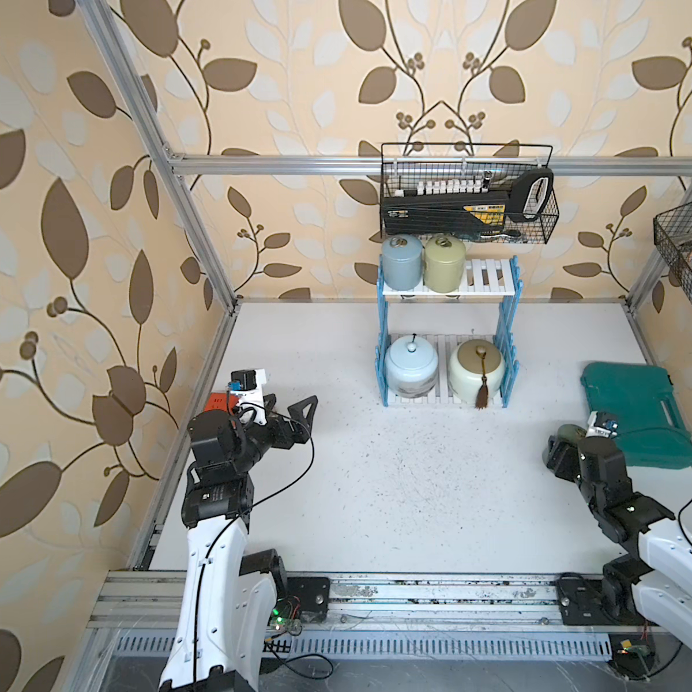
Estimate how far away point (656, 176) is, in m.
0.974
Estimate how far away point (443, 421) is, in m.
0.989
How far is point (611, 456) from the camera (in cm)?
64.8
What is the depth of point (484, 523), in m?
0.846
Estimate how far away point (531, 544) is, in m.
0.832
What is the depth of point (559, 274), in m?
1.186
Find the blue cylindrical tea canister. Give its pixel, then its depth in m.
(402, 254), 0.812 m
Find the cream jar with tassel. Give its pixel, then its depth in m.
(476, 365), 0.937 m
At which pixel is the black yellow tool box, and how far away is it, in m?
(461, 213), 0.840 m
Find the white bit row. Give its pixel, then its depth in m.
(454, 186), 0.844 m
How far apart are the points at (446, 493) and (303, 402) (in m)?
0.369
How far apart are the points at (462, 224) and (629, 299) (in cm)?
67.1
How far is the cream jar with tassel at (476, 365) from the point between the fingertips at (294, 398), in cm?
39.4
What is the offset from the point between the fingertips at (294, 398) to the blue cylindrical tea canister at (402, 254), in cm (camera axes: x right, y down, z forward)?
20.2, -27.2, 2.1
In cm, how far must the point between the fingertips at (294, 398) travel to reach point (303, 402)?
7.1
